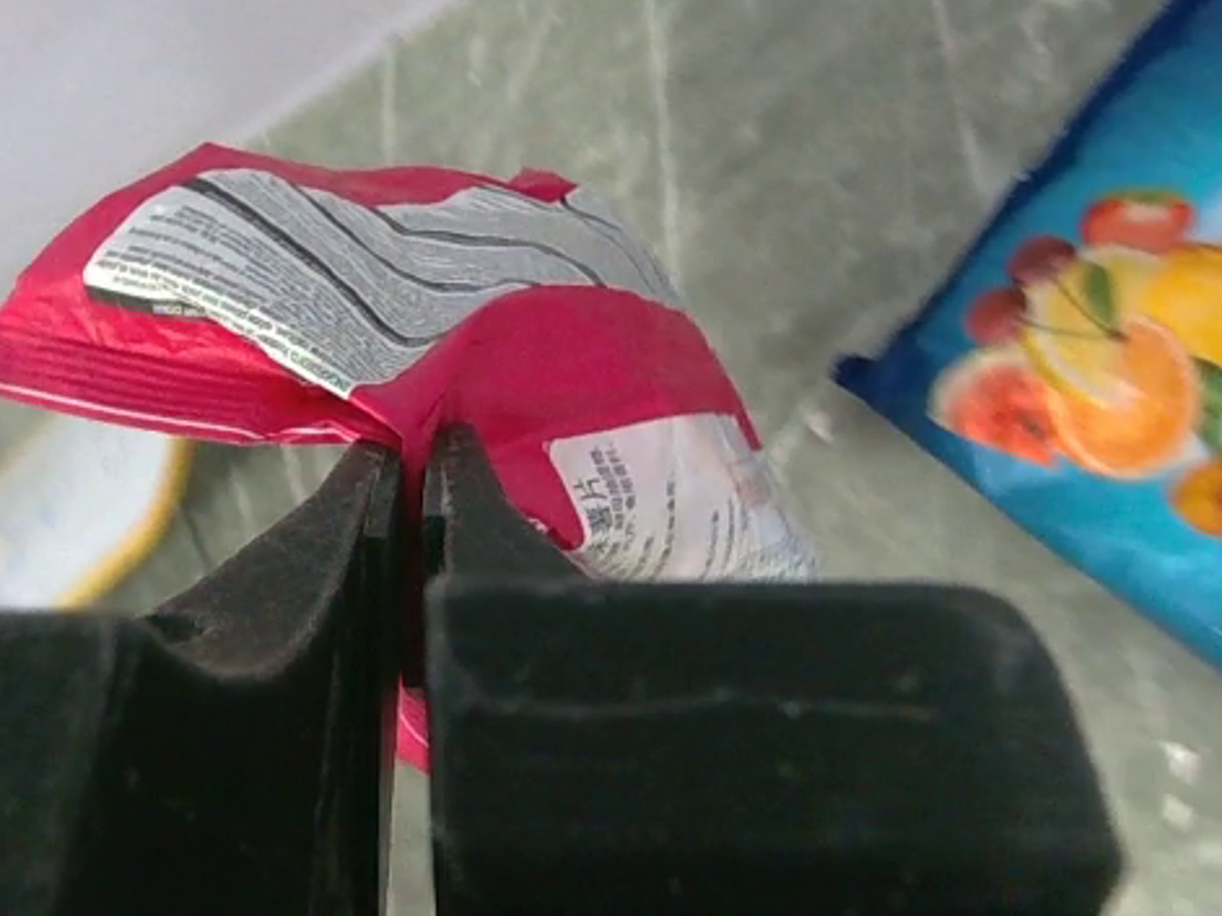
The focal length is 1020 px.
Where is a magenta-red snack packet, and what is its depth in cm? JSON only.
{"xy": [247, 299], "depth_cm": 14.7}
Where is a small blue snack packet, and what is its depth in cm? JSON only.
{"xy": [1088, 372], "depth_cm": 29.9}
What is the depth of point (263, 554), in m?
0.09
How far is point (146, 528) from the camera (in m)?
0.39
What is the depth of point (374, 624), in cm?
7.6
